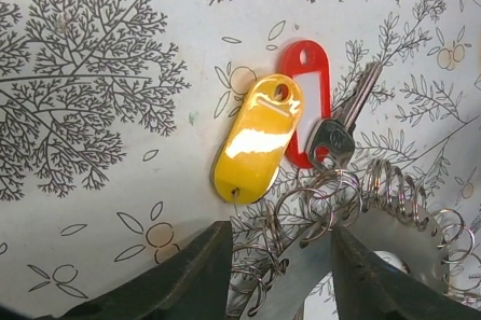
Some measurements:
gripper aperture needed for the yellow tag at <250, 156>?
(A) 0.078 m
(B) 0.021 m
(C) 0.150 m
(D) 0.040 m
(B)
Roughly how long would you say the yellow tag at <250, 156> is?
(A) 0.083 m
(B) 0.029 m
(C) 0.017 m
(D) 0.049 m
(D)
Could you work out the distance between the red tag at <305, 59> and the silver key at <331, 135>?
(A) 0.031 m
(B) 0.020 m
(A)
